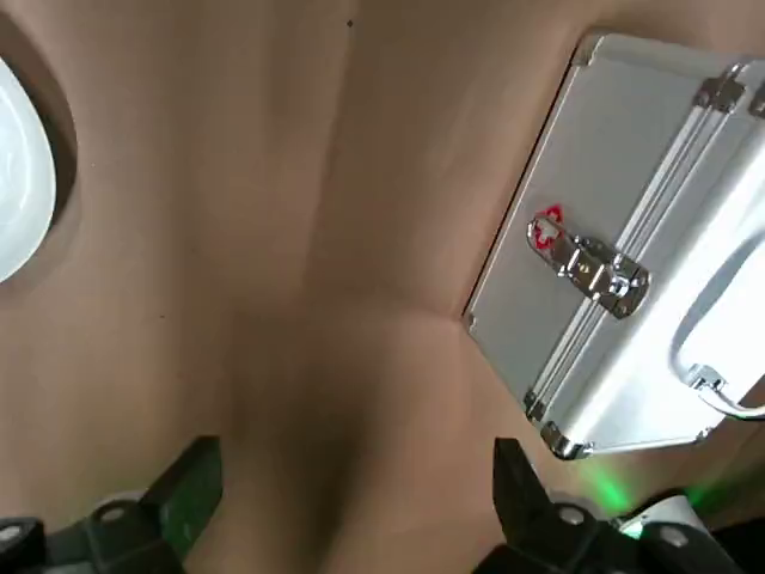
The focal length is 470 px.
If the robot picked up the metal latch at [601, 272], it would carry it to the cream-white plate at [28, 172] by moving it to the left in the frame.
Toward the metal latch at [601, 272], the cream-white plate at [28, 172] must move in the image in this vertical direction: down.
